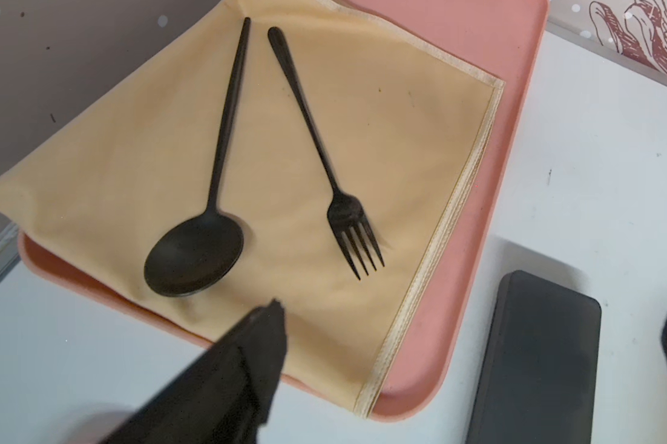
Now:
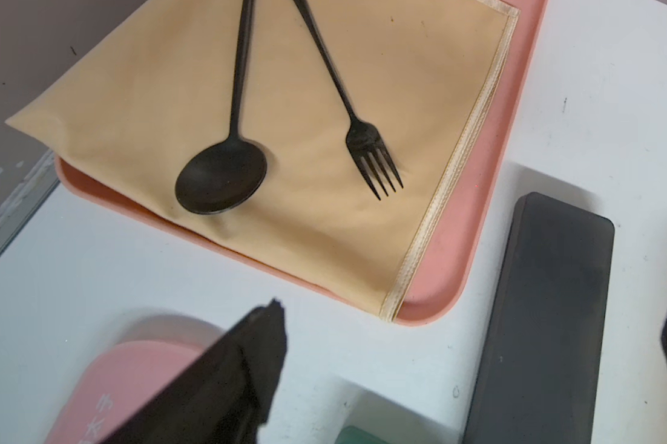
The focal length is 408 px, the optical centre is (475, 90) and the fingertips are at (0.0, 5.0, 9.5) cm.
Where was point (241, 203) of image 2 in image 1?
[213, 283]
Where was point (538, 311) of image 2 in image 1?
[523, 404]
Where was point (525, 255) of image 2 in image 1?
[510, 339]
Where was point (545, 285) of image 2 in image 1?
[530, 372]
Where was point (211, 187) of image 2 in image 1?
[183, 266]
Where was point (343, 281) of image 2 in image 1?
[317, 371]
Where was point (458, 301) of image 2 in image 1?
[439, 391]
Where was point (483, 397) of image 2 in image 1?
out of view
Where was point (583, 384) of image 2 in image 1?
out of view
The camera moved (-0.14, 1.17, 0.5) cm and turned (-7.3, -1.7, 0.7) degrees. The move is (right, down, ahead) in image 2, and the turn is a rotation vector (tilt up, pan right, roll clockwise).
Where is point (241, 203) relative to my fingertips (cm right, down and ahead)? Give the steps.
Match in image 1: (213, 283)
Lens distortion: small, but non-square pixels can throw off triangulation
Depth by eye ≈ 25.8 cm
Right of the camera ≈ -14.8 cm
Down from the camera ≈ 6.7 cm
From the fingertips = (right, down, depth) - fingertips = (-14.8, 6.7, 25.8) - (0.0, 5.0, 9.5) = (-14.8, 1.7, 16.3) cm
Would closing now pinch that exact spot? no
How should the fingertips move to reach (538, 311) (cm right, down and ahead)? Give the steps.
Match in image 1: (523, 404)
Lens distortion: small, but non-square pixels can throw off triangulation
Depth by eye ≈ 25.7 cm
Right of the camera ≈ 4.0 cm
Down from the camera ≈ 13.1 cm
From the fingertips = (right, down, depth) - fingertips = (4.0, 13.1, 25.7) - (0.0, 5.0, 9.5) = (4.0, 8.1, 16.2) cm
Would closing now pinch that exact spot? no
